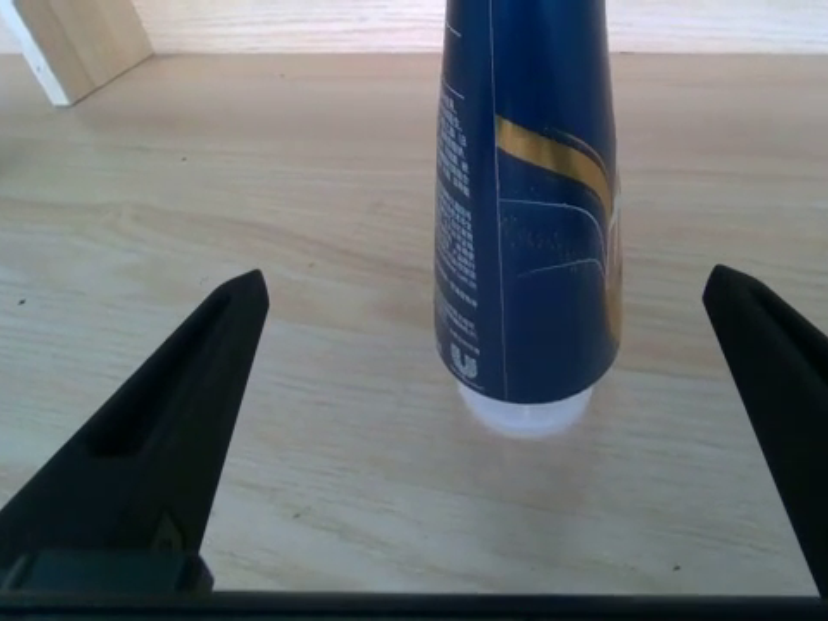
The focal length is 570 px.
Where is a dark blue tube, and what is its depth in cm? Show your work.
Location: (528, 256)
Edges: (437, 201), (614, 201)
Size in the image = 614 - 437 = 177 px
True size ≈ 3.8 cm
Depth = focal length · true size / size in the image = 570 · 3.8 / 177 = 12.2 cm
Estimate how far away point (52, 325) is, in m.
0.25
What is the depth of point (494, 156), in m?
0.11
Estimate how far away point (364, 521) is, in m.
0.17
